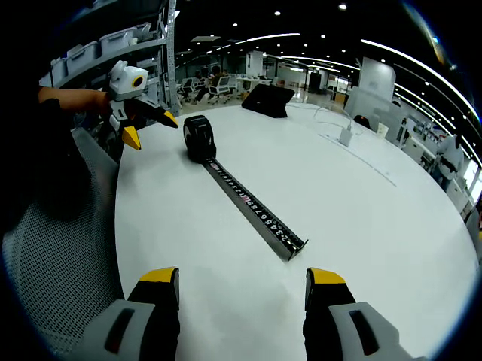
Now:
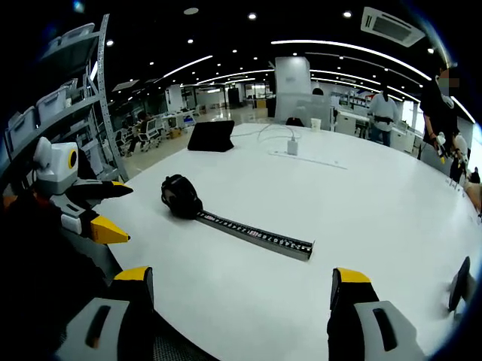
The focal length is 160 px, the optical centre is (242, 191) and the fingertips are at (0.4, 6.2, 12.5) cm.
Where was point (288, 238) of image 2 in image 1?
[280, 221]
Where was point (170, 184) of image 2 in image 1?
[189, 121]
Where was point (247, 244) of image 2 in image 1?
[233, 207]
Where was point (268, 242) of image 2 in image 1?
[255, 215]
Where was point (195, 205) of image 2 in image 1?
[207, 150]
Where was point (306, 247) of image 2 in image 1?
[293, 243]
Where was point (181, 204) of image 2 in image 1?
[193, 145]
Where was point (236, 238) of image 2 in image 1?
[226, 195]
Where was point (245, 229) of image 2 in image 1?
[239, 190]
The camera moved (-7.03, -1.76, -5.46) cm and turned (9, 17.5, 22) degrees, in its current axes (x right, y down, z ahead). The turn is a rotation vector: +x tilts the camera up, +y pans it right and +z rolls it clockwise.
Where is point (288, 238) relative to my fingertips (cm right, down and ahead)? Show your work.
Same point in image 1: (280, 221)
Lens distortion: small
With the camera's turn undone = (280, 221) rotated by (-9, -17.5, -22) degrees = (245, 239)
Parallax in x = 245 - 288 = -43 px
Pixels from centre = 245 - 242 = 3 px
Depth = (focal length * move right - pixels from centre * move ahead) / parallax = (160 * (-7.03) - 3 * (-5.46)) / (-43) = (-1124.8 - (-16.38)) / (-43) = -1108.42 / (-43) = 25.8 cm
Right of the camera ≈ 7.9 cm
Down from the camera ≈ 8.0 cm
Offset = (right, down, depth) - fingertips = (7.9, 8.0, 25.8) - (0.4, 6.2, 12.5) = (7.5, 1.8, 13.3) cm
Between the fingers? no
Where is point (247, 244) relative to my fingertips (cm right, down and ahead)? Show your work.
Same point in image 1: (233, 207)
Lens distortion: small
With the camera's turn undone = (233, 207) rotated by (-9, -17.5, -22) degrees = (194, 247)
Parallax in x = 194 - 247 = -53 px
Pixels from centre = 194 - 242 = -48 px
Depth = (focal length * move right - pixels from centre * move ahead) / parallax = (160 * (-7.03) - (-48) * (-5.46)) / (-53) = (-1124.8 - 262.08) / (-53) = -1386.88 / (-53) = 26.2 cm
Right of the camera ≈ 0.8 cm
Down from the camera ≈ 9.1 cm
Offset = (right, down, depth) - fingertips = (0.8, 9.1, 26.2) - (0.4, 6.2, 12.5) = (0.4, 2.9, 13.7) cm
Between the fingers? no
